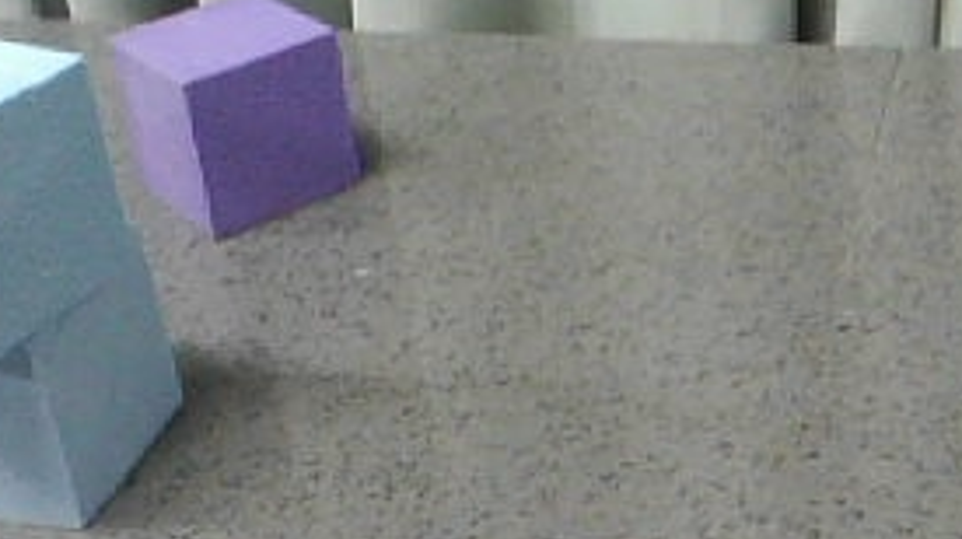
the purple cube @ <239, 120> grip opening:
8.0 cm
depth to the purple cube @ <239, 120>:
58.6 cm
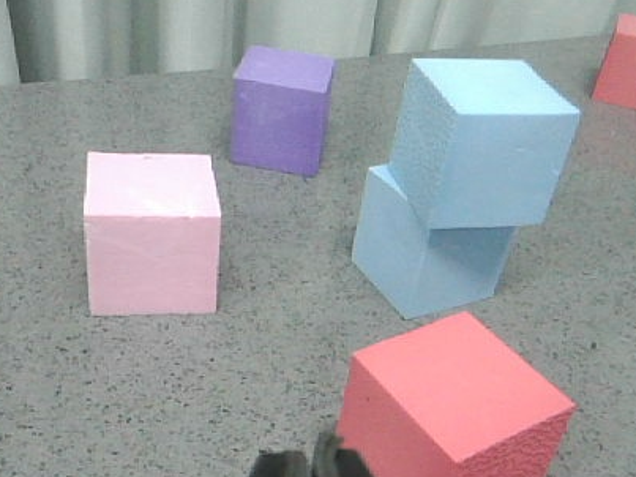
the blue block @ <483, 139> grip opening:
8.4 cm
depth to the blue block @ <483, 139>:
34.3 cm
